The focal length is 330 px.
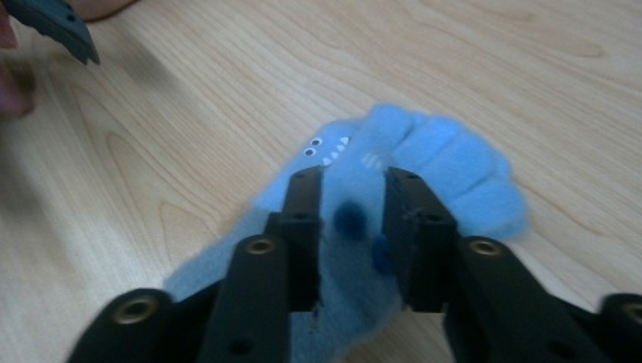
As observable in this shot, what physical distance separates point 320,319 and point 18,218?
0.163m

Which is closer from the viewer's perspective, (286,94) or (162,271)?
(162,271)

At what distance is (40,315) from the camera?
0.139m

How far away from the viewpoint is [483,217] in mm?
110

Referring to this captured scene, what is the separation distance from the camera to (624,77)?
166 millimetres

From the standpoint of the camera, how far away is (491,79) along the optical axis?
0.172 metres

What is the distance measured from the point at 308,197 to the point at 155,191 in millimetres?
109

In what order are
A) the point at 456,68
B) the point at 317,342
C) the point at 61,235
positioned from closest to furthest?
the point at 317,342, the point at 61,235, the point at 456,68

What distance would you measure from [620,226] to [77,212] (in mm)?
243

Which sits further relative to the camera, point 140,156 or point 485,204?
point 140,156

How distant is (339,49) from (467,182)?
114 mm

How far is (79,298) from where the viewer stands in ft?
0.462

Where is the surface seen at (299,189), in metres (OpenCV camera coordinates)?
(-0.006, 0.002, 0.089)

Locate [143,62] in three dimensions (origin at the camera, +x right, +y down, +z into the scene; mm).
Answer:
(-108, -74, 200)

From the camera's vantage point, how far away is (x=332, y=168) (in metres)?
0.119

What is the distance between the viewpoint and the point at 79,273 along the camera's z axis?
146 mm

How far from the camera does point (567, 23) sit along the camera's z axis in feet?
0.605

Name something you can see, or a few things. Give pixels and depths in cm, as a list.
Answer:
- blue gloves (424, 161): 12.7 cm
